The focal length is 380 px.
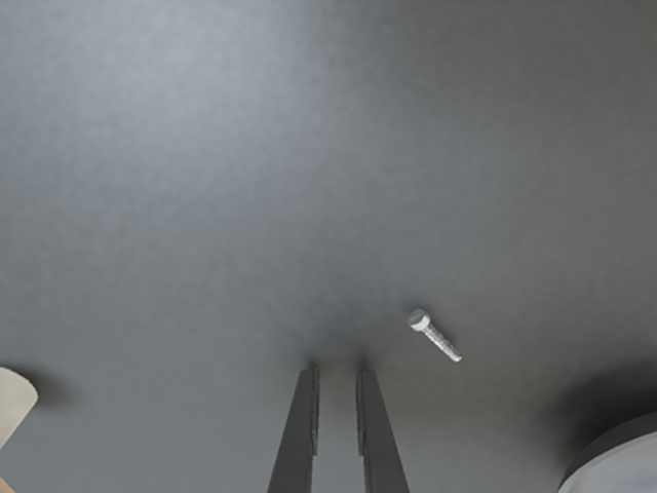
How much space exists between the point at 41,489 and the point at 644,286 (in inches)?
9.25

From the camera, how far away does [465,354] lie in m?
0.111

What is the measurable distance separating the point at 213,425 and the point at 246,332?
5.0 centimetres

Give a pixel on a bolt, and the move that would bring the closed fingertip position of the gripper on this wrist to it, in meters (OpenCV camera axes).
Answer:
(422,323), offset (0.021, -0.021, -0.018)

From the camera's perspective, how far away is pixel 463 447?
0.454ft

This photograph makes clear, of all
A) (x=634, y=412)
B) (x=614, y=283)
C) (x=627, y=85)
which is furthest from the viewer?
(x=634, y=412)

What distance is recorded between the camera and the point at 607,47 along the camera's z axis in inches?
2.65

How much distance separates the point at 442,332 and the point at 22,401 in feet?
0.430

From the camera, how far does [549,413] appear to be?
0.413ft

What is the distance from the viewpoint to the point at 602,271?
3.70 inches

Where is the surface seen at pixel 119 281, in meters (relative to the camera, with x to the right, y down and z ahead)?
(-0.055, 0.009, 0.099)

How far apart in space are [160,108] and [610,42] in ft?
0.275

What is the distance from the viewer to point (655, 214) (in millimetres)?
85

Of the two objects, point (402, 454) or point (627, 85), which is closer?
point (627, 85)

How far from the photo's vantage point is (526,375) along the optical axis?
0.380 feet

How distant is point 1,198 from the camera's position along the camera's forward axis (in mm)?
86

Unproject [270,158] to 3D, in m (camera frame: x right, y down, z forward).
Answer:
(-0.012, -0.019, 0.080)

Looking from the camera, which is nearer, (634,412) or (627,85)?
(627,85)
